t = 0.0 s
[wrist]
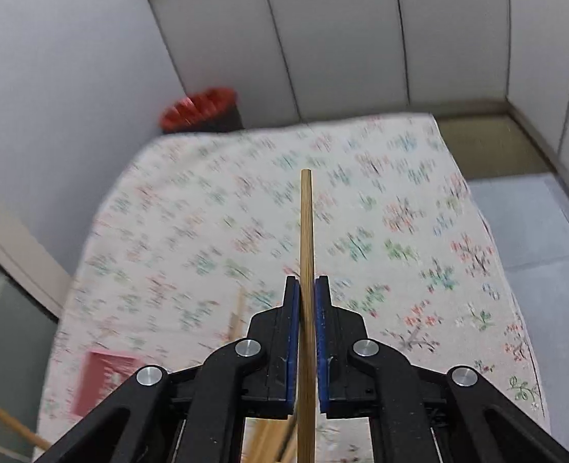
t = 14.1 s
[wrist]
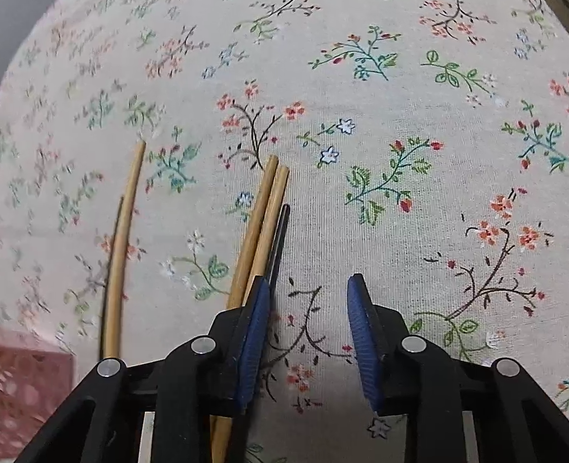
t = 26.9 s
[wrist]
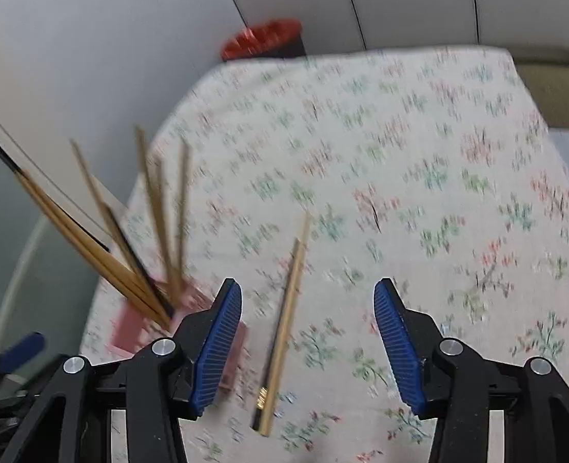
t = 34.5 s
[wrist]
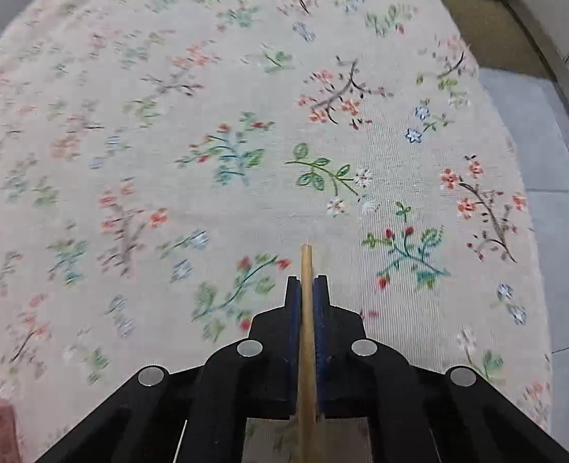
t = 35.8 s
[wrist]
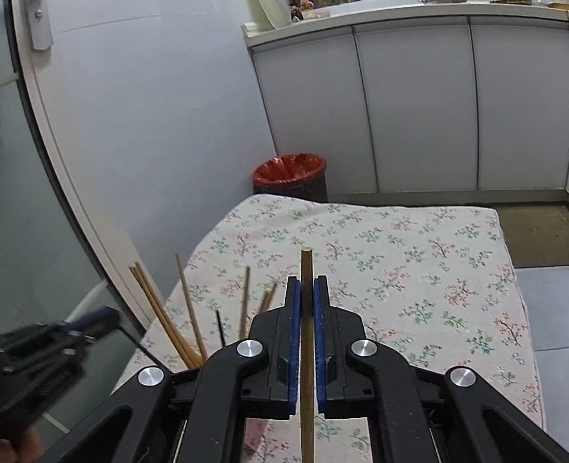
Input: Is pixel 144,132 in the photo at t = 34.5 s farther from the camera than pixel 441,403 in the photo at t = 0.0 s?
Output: yes
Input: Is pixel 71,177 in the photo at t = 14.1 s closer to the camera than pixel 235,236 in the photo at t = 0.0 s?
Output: yes
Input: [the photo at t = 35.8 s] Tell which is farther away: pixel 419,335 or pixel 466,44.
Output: pixel 466,44
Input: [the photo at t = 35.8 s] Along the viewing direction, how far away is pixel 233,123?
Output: 1013 millimetres
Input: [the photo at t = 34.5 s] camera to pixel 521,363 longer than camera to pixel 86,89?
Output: no
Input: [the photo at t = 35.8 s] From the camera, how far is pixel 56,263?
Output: 399 millimetres
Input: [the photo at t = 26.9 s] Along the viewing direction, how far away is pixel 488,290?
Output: 229 millimetres
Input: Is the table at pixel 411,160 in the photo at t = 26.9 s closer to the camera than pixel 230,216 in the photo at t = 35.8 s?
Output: yes
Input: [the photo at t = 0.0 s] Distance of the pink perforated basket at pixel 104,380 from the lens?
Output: 251 millimetres
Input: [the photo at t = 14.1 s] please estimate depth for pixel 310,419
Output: 114 millimetres
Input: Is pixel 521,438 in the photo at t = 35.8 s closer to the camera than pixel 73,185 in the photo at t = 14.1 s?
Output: yes
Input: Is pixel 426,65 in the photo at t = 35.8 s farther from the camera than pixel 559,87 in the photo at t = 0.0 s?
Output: yes
